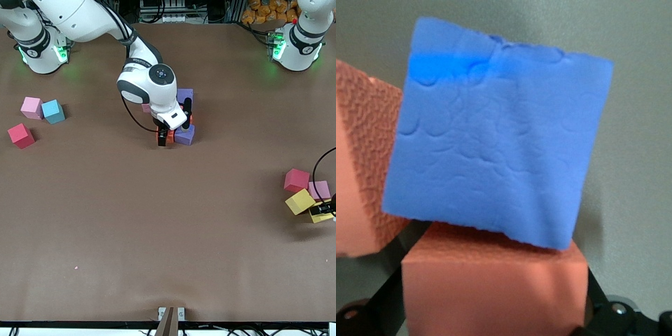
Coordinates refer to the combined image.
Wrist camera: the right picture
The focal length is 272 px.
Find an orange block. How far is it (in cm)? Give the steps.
Position in the image: (492, 287)
Opposite edges: (402, 279), (587, 279)
Span in pixels = 587 - 402 = 185 px
Physical span ≈ 6.1 cm
Depth = focal length × physical span / span in pixels = 272 × 6.1 / 185 = 9.0 cm
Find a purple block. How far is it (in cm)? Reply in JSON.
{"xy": [496, 140], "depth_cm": 8.3}
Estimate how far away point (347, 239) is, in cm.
8.0
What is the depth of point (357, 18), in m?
0.126
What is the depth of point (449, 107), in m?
0.082
